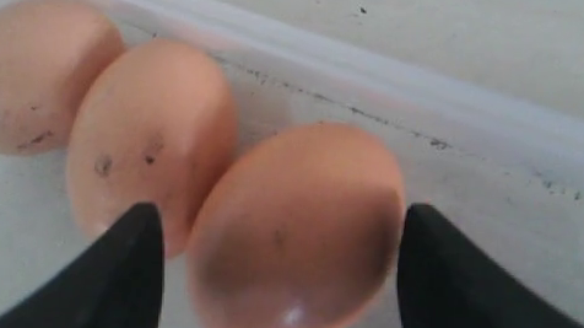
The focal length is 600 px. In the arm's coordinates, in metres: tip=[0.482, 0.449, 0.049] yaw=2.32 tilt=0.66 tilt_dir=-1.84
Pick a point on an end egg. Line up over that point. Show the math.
End egg: pixel (295, 240)
Spot straight below the gripper: (283, 246)
Error right in the picture ≈ 0.004 m
Error up in the picture ≈ 0.002 m
Picture right, in the arm's axes = (cos(yaw), sin(yaw)) = (cos(2.32), sin(2.32)) = (-0.681, 0.732)
Picture up, in the arm's axes = (-sin(yaw), cos(yaw)) = (-0.732, -0.681)
Move = error right · picture right + error up · picture up = 0.004 · (-0.681, 0.732) + 0.002 · (-0.732, -0.681) = (-0.004, 0.002) m
Goal = tip + move = (0.482, 0.449) + (-0.004, 0.002) = (0.478, 0.451) m
Length of the move = √((-0.004)² + 0.002²) = 0.004 m
Lined up before moving (within 0.02 m)? 0.004 < 0.02, so yes
